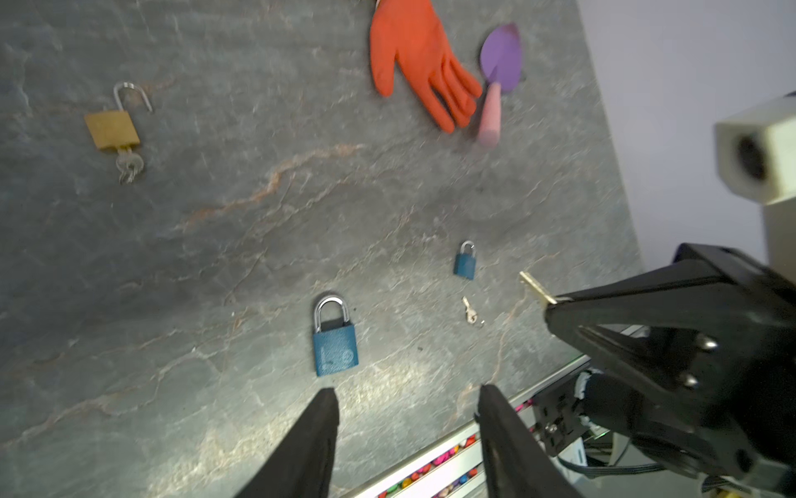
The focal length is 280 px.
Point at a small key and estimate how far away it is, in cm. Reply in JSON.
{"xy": [468, 308], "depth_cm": 32.9}
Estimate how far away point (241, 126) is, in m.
0.251
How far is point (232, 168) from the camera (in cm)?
24.4
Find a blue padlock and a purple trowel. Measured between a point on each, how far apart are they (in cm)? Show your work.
Blue padlock: pixel (336, 355), depth ≈ 24.5 cm
Purple trowel: pixel (501, 50), depth ≈ 40.6 cm
Offset in the image plane ≈ 40.8 cm
Depth offset = 40.6 - 24.5 = 16.1 cm
Straight-line distance = √(offset in the image plane² + depth offset²) = √(40.8² + 16.1²) = 43.9 cm
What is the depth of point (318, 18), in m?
0.299
